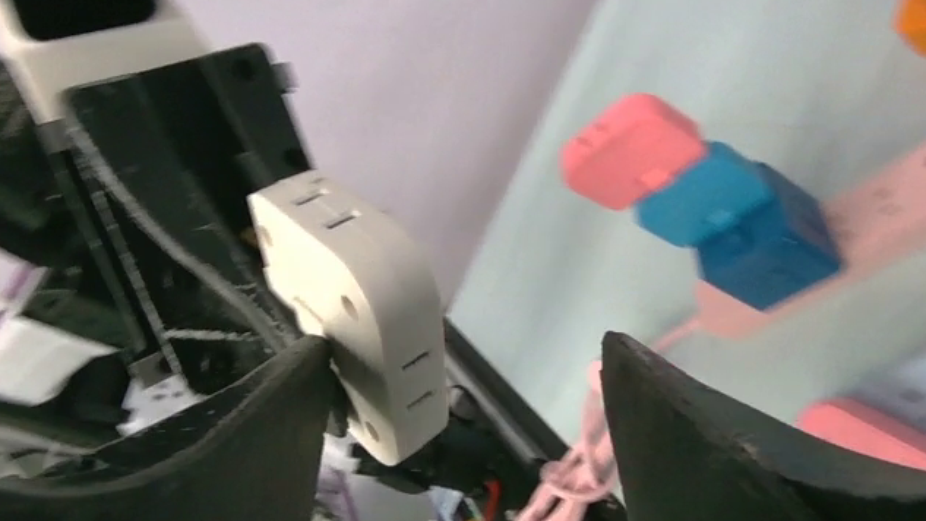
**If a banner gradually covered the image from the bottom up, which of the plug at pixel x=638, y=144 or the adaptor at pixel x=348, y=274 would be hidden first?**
the adaptor

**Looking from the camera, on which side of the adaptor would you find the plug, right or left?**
right

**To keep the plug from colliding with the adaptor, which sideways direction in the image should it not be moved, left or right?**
left

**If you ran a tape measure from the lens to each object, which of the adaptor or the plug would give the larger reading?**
the plug

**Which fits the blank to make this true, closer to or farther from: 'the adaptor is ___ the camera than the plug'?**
closer to

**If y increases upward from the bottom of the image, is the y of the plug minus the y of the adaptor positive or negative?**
positive

